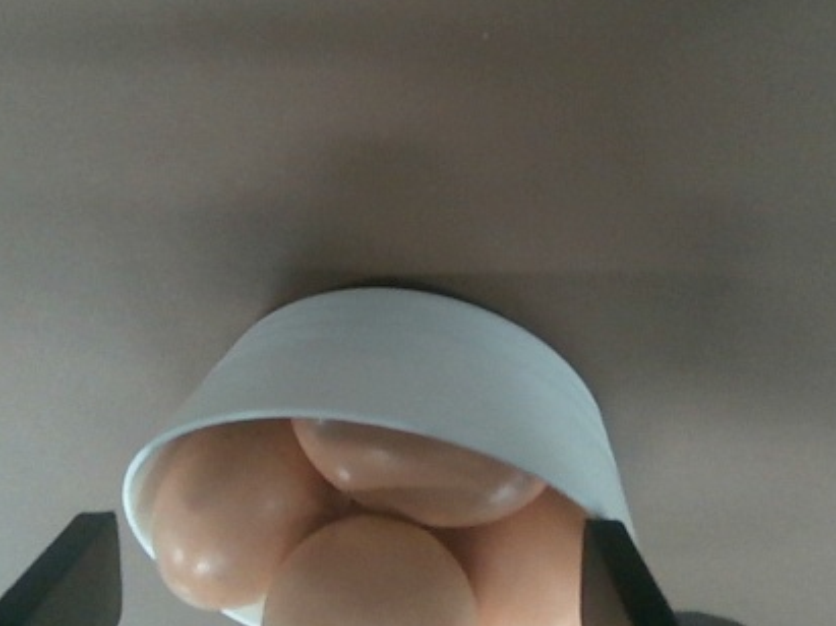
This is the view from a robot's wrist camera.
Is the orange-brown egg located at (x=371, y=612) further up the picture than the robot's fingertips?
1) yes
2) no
2) no
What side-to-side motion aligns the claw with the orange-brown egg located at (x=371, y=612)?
right 0.003 m
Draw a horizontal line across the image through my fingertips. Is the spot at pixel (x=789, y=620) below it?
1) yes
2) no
1) yes
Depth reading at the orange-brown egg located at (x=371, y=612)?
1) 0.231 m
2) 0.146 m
2) 0.146 m
